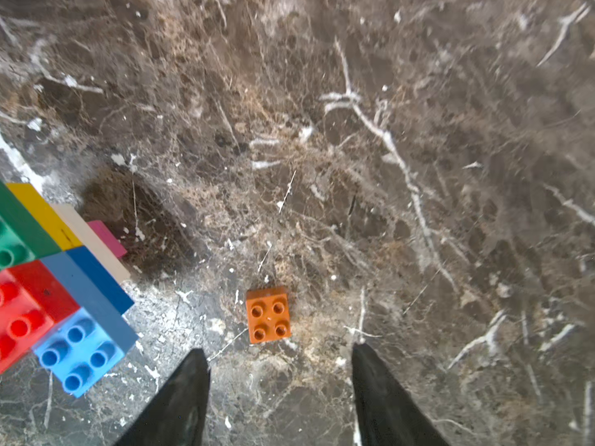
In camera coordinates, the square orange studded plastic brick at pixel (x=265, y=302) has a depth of 20.9 cm.
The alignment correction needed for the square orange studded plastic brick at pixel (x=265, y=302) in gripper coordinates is 1.2 cm to the left and 6.7 cm down.
